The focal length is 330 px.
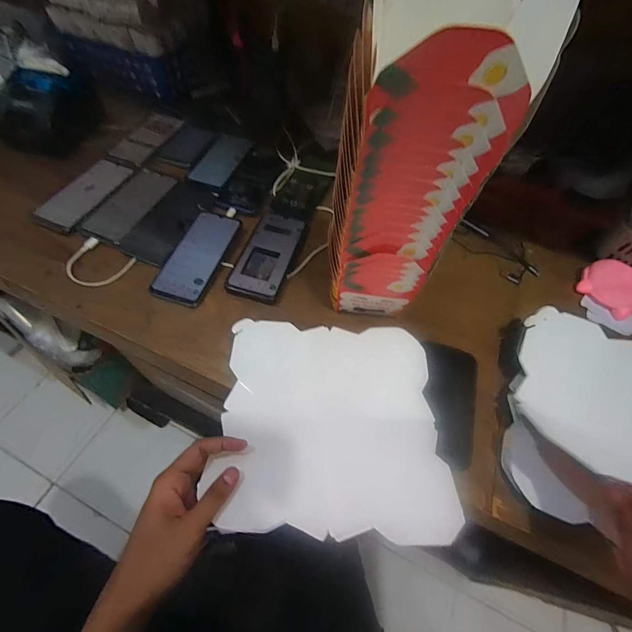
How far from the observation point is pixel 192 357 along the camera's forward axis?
1.405ft

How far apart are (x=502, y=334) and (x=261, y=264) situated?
36.8 centimetres

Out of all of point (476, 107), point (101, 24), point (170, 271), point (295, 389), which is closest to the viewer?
point (476, 107)

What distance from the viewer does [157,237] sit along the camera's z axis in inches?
20.63

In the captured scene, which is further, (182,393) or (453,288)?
(182,393)

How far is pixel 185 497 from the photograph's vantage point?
1.012 ft

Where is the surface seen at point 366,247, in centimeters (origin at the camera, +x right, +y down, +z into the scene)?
(5.3, -7.2, 35.0)

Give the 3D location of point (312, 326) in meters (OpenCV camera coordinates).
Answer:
(-0.005, 0.014, 0.458)

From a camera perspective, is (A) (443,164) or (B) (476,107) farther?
(A) (443,164)

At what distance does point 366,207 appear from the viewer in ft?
1.005

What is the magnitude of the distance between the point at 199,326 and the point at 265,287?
0.345 feet

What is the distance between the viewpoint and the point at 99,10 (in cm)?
61.4

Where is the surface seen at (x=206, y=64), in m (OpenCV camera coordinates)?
(-0.242, -0.557, 0.734)

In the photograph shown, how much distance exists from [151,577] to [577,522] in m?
0.404

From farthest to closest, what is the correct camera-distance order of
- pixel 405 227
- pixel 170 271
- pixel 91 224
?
pixel 91 224 > pixel 170 271 > pixel 405 227

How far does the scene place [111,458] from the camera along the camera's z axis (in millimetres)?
1086

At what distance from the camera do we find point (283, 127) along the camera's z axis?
0.650 m

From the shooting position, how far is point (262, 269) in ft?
1.608

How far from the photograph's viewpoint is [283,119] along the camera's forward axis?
64.9 centimetres

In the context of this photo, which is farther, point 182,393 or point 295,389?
point 182,393

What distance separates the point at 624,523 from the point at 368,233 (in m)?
0.325

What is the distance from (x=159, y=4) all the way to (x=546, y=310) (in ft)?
2.826

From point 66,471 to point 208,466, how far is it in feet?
3.369
